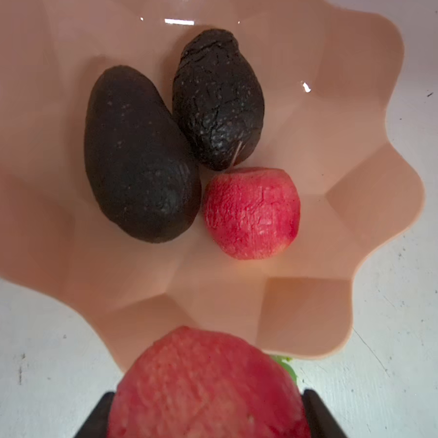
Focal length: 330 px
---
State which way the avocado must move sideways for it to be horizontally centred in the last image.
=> right
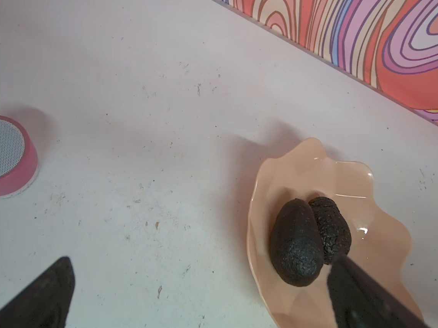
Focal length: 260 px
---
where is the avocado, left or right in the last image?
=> right
